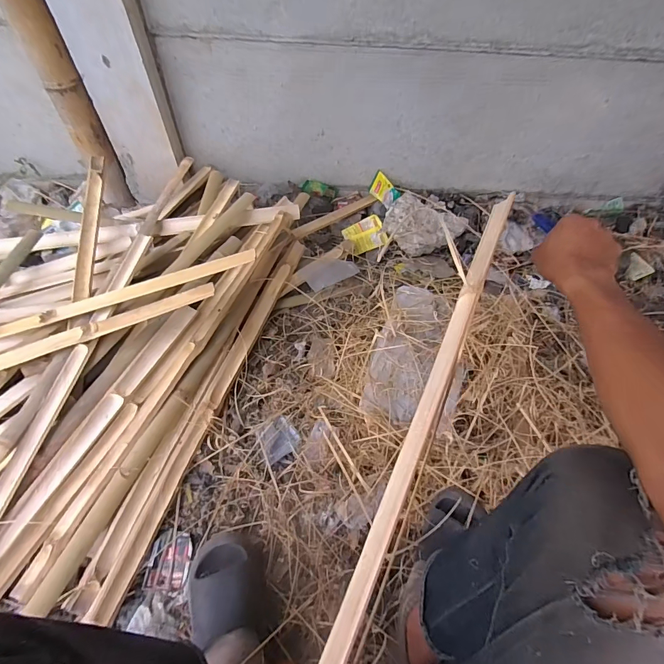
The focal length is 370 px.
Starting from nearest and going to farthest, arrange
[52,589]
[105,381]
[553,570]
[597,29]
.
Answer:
[553,570], [52,589], [105,381], [597,29]

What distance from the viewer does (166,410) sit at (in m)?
0.75

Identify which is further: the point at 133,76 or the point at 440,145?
the point at 440,145

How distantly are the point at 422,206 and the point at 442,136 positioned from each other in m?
0.20

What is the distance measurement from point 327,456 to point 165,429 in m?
0.33

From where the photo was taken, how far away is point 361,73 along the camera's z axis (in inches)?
36.46

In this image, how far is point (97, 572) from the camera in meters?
0.63

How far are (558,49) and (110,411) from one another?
129.7 centimetres

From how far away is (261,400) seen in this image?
0.83 meters

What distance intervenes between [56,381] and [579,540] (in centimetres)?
85.6

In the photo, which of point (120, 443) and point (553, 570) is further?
point (120, 443)

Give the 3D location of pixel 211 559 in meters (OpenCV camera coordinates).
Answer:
(-0.212, 0.398, 0.645)

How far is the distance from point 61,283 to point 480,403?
1.04 metres

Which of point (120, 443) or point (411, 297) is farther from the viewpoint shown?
point (411, 297)

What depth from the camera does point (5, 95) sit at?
98.0 cm

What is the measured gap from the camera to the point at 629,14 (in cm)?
81.0

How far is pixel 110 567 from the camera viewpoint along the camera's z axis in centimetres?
63.9

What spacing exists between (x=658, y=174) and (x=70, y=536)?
1745 mm

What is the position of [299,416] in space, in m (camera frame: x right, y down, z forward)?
(-0.072, 0.183, 0.800)

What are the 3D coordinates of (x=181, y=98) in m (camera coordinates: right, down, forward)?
(-0.402, -0.621, 0.982)

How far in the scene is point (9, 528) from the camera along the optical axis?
635 mm

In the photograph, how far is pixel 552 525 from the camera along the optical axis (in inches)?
12.86

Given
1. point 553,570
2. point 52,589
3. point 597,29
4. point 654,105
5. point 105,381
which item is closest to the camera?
point 553,570
